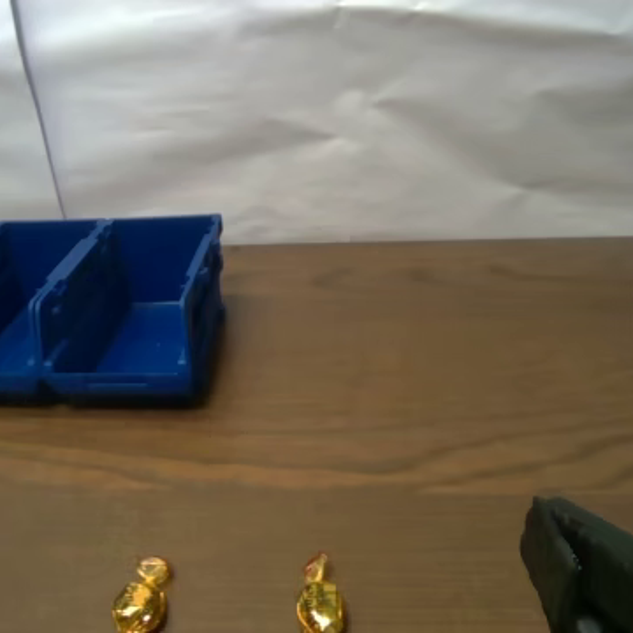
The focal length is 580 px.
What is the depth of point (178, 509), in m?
0.311
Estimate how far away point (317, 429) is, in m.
0.358
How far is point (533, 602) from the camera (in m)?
0.253
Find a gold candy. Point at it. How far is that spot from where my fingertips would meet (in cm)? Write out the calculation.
Where the fingertips would meet: at (264, 499), depth ≈ 9.9 cm
Gold candy: at (143, 600), depth ≈ 25.6 cm
Ahead = object depth − fingertip depth = 25.6 − 9.9 = 15.7 cm
Right of the fingertips ≈ -5.3 cm
Down from the fingertips ≈ 9.4 cm
Distance = √(ahead² + right² + down²) = √(15.7² + (-5.3)² + 9.4²) = 19.1 cm
